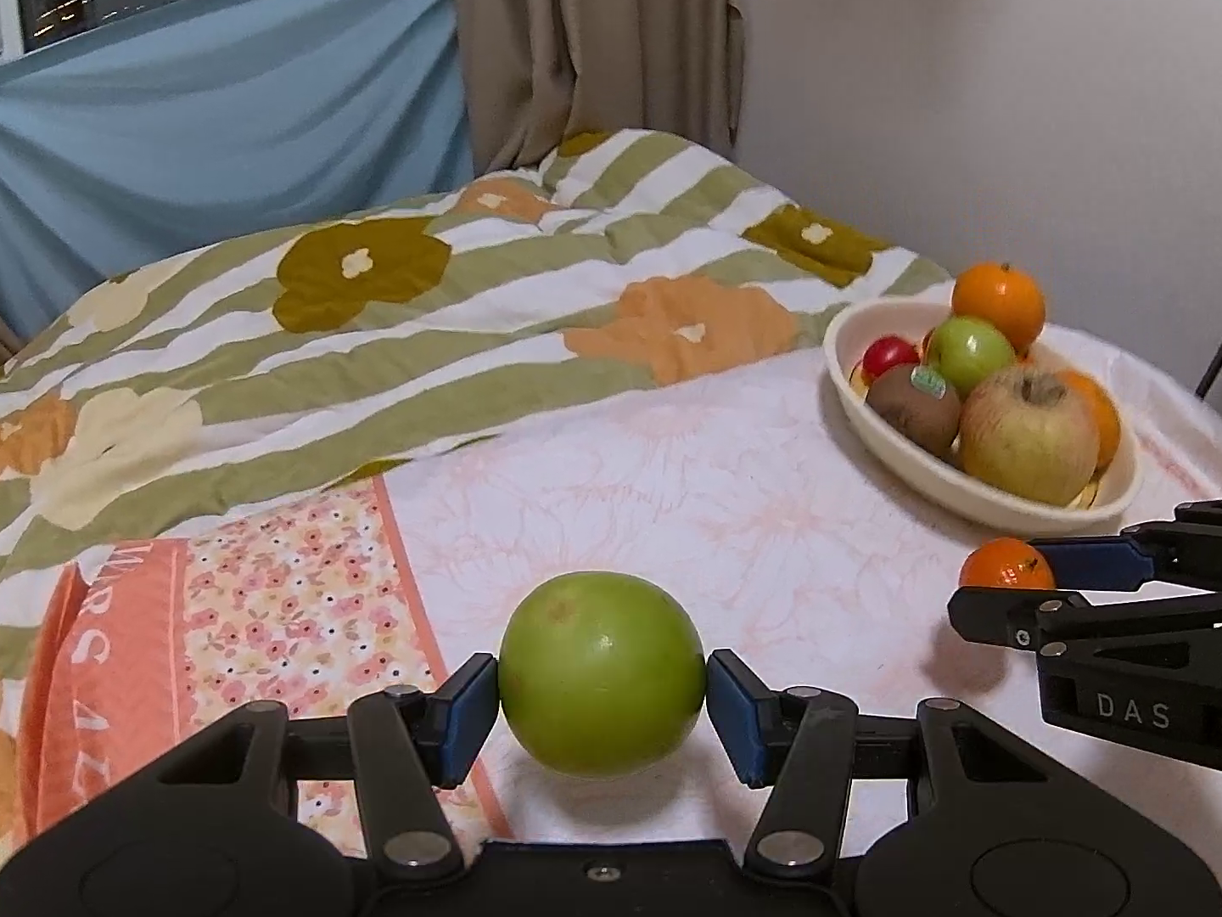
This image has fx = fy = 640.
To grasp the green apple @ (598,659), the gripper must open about 5 cm.
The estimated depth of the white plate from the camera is 36 cm.
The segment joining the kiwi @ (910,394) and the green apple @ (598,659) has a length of 22 cm.
